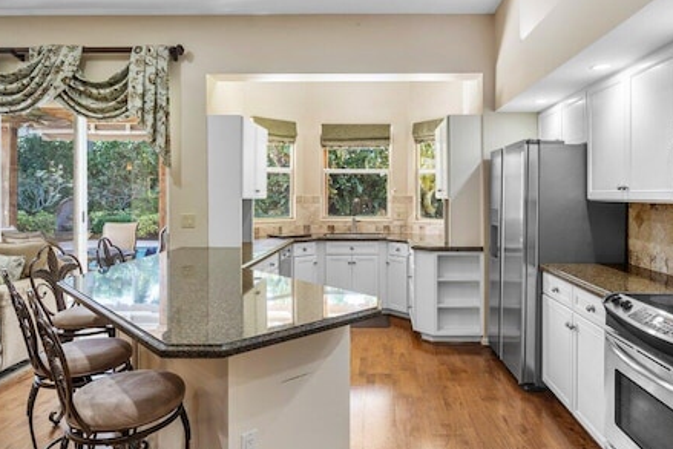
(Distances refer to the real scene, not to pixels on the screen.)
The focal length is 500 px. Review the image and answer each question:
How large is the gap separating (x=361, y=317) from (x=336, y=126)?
14.6 feet

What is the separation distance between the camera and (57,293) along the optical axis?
2.46 metres

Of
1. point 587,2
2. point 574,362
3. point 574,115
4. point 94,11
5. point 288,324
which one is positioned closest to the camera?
point 288,324

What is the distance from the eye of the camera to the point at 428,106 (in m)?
5.85

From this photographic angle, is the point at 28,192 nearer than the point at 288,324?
No

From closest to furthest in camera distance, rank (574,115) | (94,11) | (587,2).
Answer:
(587,2) → (574,115) → (94,11)

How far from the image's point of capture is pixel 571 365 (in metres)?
2.89

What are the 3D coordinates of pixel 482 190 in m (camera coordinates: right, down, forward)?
(1.30, -0.30, 4.43)

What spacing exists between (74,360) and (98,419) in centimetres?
57

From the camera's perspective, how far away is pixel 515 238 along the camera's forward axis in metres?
3.57

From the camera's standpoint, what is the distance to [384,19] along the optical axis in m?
4.30

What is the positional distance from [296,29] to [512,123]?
2067 millimetres

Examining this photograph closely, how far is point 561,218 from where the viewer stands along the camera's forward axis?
325 cm

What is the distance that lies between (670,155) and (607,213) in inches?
37.3

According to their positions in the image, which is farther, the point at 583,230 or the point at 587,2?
the point at 583,230

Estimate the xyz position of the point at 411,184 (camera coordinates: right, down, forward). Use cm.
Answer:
(91, -49, 604)

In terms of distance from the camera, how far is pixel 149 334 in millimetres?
1654

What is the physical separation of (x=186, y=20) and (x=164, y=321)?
337 cm

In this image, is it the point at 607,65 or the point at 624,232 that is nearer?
the point at 607,65

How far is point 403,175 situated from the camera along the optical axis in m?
6.10

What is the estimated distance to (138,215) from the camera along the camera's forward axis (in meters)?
4.88

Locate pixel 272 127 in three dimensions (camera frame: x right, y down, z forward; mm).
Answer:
(-754, -1143, 5881)

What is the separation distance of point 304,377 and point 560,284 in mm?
1762
